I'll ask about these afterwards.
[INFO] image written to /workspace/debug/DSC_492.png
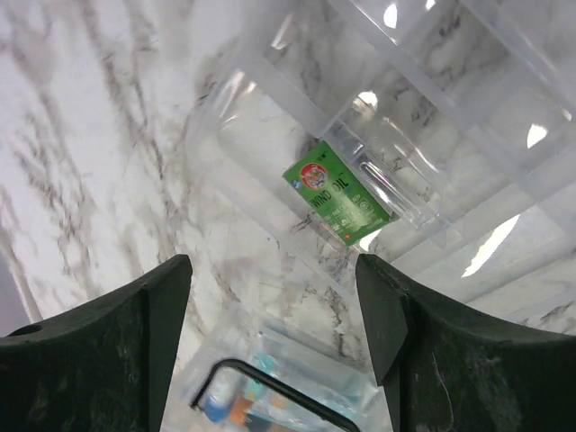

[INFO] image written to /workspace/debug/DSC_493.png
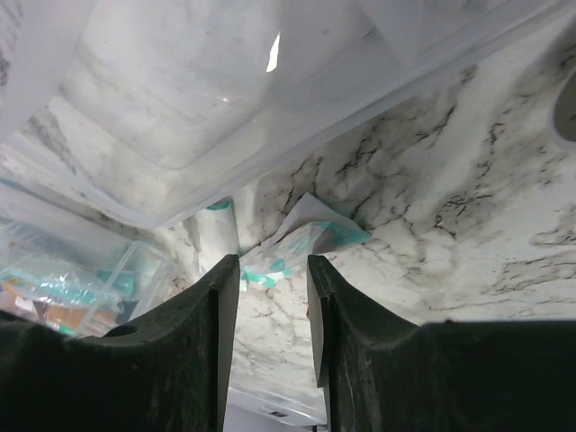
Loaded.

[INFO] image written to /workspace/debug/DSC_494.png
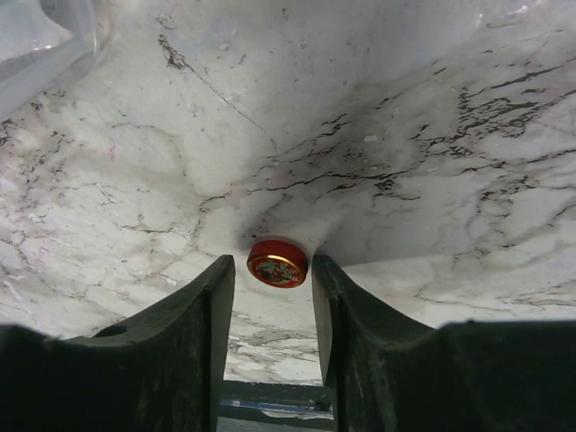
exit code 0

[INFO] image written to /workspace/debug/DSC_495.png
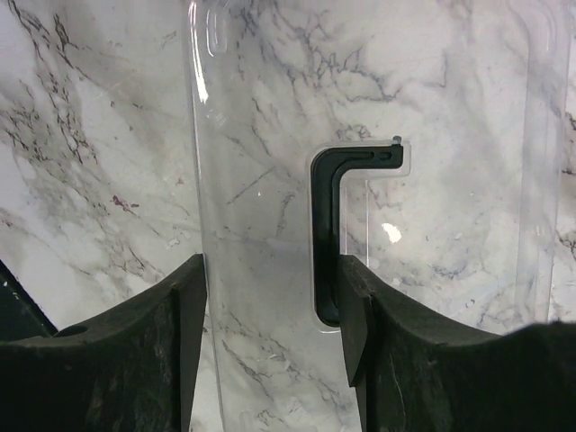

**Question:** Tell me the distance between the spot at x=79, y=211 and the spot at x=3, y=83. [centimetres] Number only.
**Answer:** 7.2

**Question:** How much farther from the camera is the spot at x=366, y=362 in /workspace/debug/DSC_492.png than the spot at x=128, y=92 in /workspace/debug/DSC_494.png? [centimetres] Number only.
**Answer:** 18.3

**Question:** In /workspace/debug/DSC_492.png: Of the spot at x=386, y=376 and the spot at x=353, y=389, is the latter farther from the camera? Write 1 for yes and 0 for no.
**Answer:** 1

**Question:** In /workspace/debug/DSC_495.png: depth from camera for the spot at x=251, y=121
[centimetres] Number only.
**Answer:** 18.1

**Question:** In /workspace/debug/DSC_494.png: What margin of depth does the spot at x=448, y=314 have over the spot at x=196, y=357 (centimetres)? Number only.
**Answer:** 7.8

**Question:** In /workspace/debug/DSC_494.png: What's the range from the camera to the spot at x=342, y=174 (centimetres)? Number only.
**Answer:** 11.2

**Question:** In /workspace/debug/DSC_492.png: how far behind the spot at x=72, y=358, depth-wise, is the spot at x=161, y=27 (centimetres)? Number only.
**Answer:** 13.8

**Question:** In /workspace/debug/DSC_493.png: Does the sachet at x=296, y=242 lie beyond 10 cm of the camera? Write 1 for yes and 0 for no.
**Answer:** 1

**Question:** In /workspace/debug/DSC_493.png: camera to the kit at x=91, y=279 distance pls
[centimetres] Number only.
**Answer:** 18.8

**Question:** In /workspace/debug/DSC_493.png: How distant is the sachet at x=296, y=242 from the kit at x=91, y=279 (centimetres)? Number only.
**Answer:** 11.7

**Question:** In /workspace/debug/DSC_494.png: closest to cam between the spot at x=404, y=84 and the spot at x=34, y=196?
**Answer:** spot at x=404, y=84

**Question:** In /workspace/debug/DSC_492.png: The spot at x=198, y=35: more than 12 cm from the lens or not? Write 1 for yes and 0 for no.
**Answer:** 1

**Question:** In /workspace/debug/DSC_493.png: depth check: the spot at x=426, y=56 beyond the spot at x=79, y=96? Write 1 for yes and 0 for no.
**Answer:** 0

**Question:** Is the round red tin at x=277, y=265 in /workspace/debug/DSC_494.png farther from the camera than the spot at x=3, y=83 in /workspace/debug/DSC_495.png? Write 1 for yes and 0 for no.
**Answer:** 0

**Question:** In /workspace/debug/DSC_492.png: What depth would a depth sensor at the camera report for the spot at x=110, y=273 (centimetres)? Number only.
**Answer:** 36.4

